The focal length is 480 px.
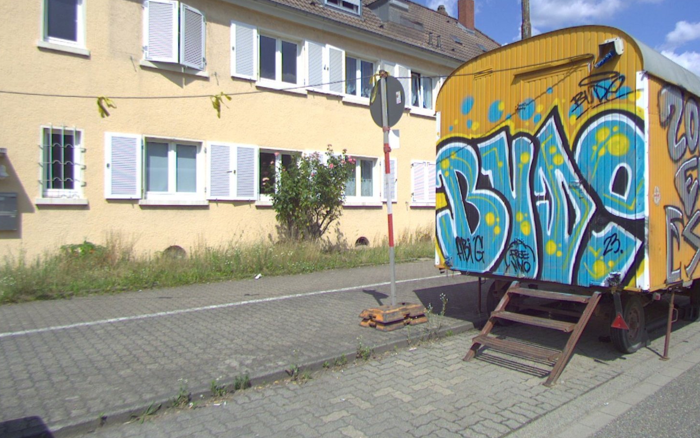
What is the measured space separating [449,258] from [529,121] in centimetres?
176

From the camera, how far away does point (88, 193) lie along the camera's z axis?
9897 mm

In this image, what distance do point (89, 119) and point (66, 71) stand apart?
96 cm

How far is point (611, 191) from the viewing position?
4260 mm

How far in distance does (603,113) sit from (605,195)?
2.36 feet

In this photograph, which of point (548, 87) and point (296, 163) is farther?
point (296, 163)

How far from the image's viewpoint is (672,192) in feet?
14.3

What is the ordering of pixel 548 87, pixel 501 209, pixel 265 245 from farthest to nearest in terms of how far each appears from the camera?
pixel 265 245 > pixel 501 209 > pixel 548 87

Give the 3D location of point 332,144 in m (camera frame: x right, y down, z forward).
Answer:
(-0.47, -2.00, 13.51)

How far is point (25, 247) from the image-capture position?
9.31 metres

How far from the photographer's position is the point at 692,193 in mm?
4641

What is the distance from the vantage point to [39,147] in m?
9.40

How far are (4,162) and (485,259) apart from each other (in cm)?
880

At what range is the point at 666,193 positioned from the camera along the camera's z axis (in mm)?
4263

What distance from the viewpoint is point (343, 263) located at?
10659 millimetres

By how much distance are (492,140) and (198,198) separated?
798cm

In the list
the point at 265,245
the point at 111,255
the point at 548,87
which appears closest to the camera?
the point at 548,87

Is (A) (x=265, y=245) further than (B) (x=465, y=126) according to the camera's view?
Yes

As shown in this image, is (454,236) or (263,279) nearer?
(454,236)

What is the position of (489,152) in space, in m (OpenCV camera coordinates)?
(1.56, -0.71, 5.31)

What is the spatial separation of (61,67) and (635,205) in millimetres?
10166

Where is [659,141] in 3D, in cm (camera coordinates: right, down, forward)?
(276, -67, 416)

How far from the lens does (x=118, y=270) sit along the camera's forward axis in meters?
8.58
